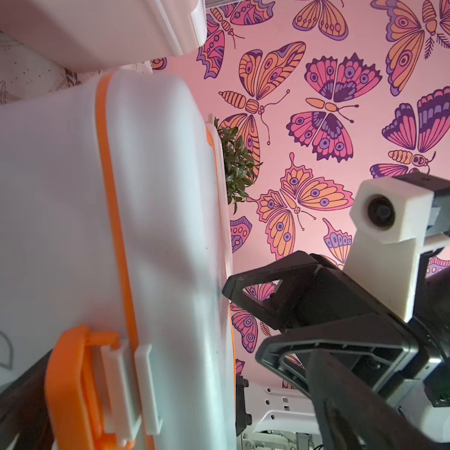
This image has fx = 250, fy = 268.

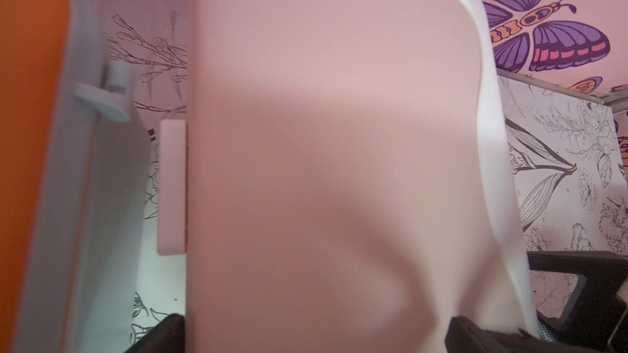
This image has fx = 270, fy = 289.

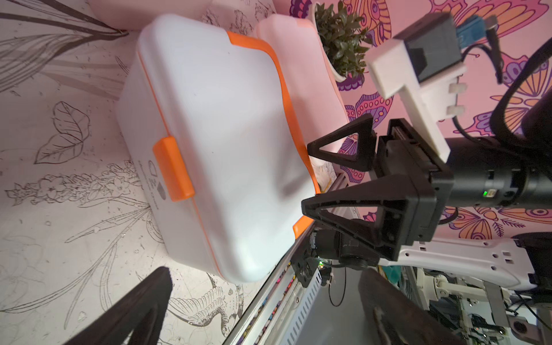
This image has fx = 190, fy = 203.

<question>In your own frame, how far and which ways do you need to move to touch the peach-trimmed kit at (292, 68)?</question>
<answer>3.5 centimetres to the right; 8.4 centimetres up; 22.9 centimetres forward</answer>
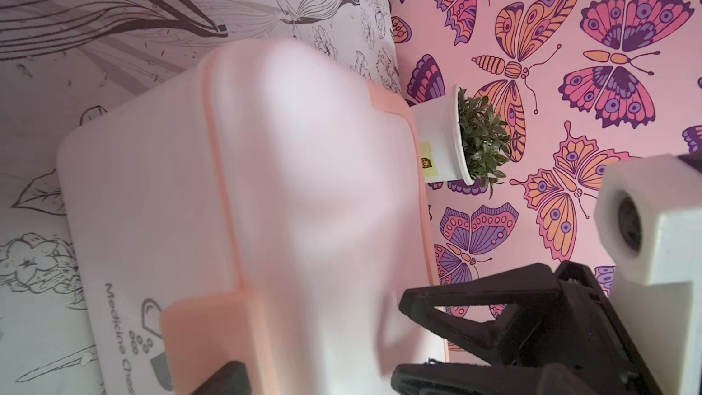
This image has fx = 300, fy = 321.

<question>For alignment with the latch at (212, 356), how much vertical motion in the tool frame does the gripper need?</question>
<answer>0.6 centimetres up</answer>
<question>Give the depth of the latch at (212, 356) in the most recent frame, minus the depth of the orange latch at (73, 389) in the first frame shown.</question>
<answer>2.8 centimetres</answer>
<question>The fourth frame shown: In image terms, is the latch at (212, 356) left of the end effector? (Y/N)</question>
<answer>Y</answer>
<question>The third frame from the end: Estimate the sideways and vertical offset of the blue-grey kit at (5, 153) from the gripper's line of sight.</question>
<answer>8.0 centimetres to the left; 6.3 centimetres up</answer>
